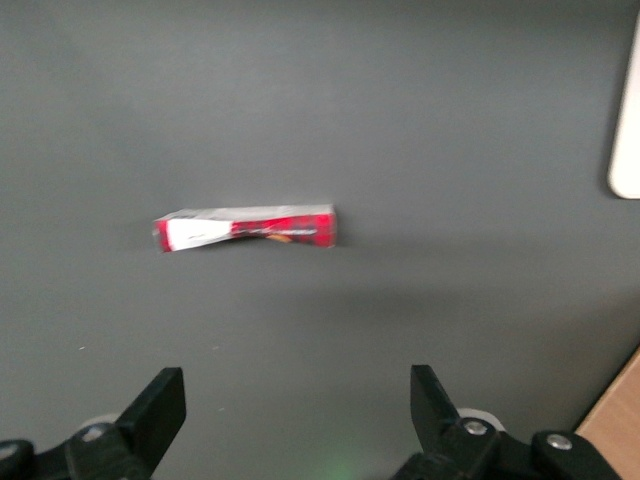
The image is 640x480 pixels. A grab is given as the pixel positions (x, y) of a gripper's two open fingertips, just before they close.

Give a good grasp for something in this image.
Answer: [[245, 208], [248, 240]]

